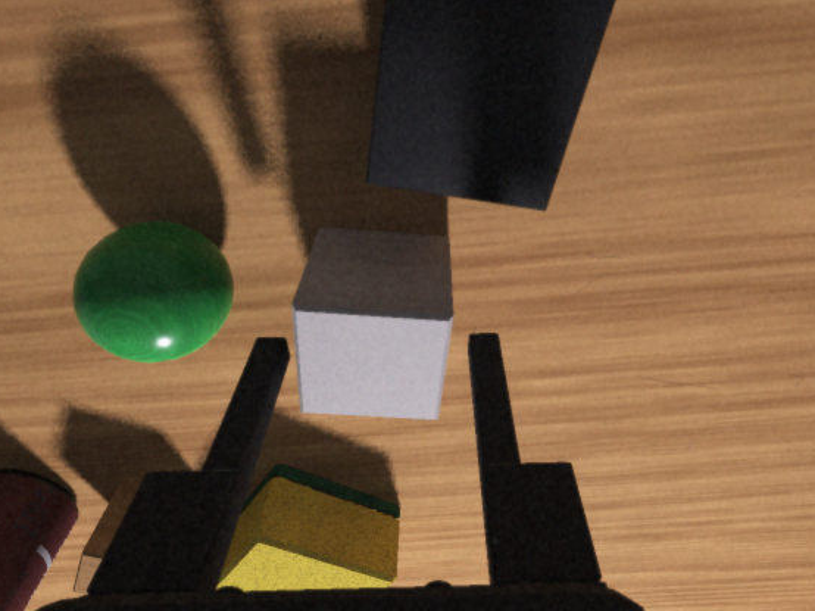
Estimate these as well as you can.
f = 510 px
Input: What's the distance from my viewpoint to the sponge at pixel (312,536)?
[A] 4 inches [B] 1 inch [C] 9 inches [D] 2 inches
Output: C
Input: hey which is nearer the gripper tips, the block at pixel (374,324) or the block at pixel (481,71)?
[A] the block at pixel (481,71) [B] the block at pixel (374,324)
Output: B
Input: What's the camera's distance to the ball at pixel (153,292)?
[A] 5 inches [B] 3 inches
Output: A
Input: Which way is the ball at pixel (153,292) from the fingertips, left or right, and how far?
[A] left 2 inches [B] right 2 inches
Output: A
